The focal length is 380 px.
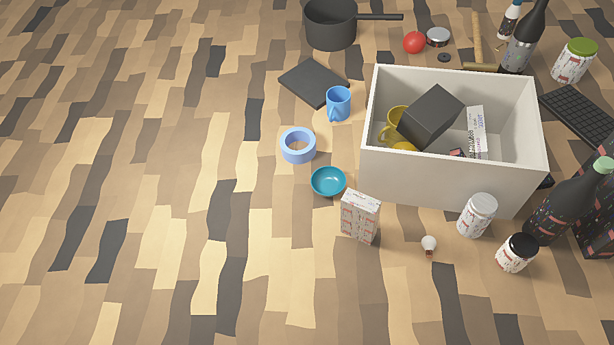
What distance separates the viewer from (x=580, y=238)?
92.2cm

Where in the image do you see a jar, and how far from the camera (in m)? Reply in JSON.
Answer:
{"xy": [477, 215], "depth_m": 0.872}

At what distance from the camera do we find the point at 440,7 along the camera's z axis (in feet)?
5.02

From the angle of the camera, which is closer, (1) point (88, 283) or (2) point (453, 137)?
(1) point (88, 283)

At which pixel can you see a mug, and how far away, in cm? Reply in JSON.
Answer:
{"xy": [338, 109], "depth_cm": 116.9}

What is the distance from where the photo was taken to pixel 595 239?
86.9cm

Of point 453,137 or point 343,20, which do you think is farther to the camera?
point 343,20

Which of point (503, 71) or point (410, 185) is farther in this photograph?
point (503, 71)

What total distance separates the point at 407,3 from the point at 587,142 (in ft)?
2.84

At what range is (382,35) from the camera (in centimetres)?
145.1

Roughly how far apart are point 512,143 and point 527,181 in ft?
0.70

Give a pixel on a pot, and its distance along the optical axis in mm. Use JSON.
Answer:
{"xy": [334, 15], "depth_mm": 1502}

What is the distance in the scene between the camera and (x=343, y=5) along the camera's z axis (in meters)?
1.46

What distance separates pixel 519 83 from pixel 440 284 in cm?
55.3

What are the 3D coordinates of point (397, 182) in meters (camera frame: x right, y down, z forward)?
(0.228, 0.025, 0.949)

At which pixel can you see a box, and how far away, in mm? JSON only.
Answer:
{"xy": [477, 133], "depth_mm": 983}

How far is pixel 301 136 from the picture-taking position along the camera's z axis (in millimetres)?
1163

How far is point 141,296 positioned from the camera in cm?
93.4

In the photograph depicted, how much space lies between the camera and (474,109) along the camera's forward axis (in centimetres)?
104.0

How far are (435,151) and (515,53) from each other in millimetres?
418

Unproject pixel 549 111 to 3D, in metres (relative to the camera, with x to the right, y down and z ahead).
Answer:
(0.754, -0.189, 1.178)
